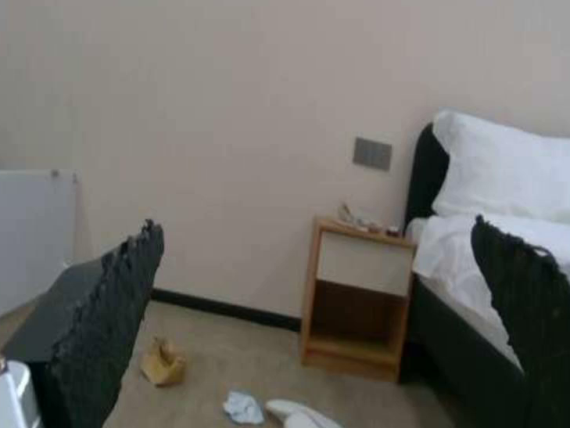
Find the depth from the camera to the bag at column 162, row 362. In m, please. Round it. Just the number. 1.24
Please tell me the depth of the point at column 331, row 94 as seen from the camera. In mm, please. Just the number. 1730
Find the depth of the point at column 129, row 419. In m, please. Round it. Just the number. 1.02
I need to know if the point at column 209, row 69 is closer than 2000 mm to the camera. Yes
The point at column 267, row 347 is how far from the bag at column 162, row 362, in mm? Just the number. 488
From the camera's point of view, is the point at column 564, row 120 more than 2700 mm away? No
